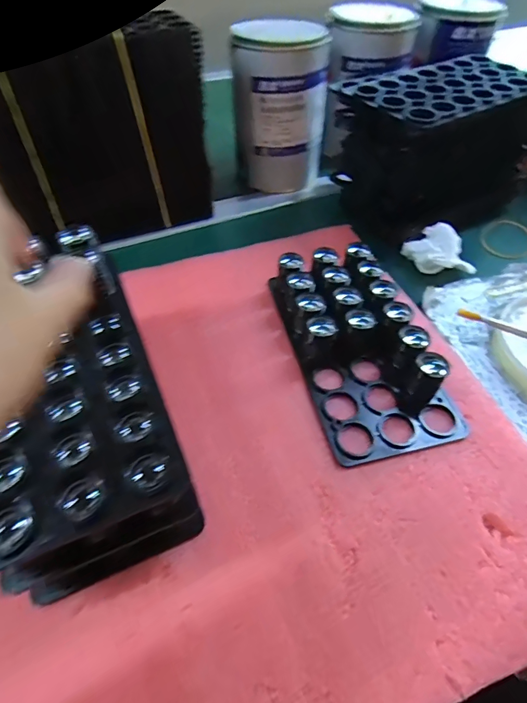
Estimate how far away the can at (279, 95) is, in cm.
48.2
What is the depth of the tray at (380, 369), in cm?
32.0
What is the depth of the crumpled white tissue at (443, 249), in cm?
40.4
